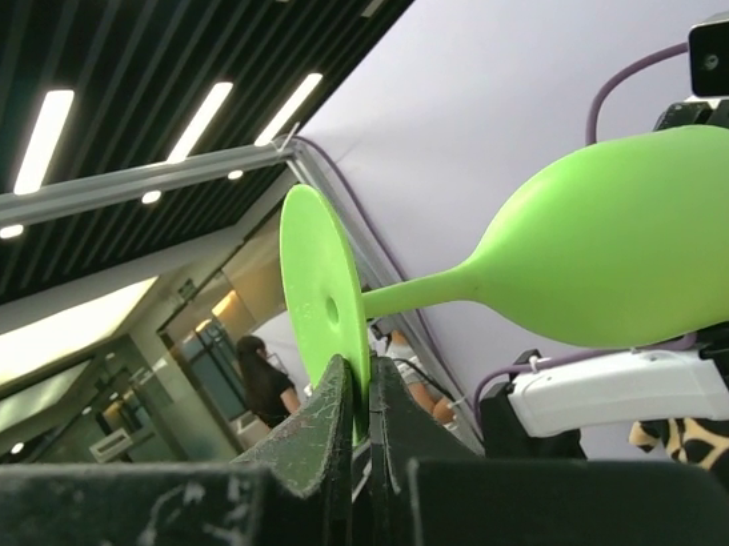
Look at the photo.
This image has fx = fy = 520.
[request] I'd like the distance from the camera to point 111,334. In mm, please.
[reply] 5005 mm
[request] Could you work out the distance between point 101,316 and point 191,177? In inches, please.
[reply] 167.9 in
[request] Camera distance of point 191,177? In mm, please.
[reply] 790 mm
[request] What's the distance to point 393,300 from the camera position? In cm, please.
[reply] 15.2 cm
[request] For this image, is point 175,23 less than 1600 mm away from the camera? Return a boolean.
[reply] False
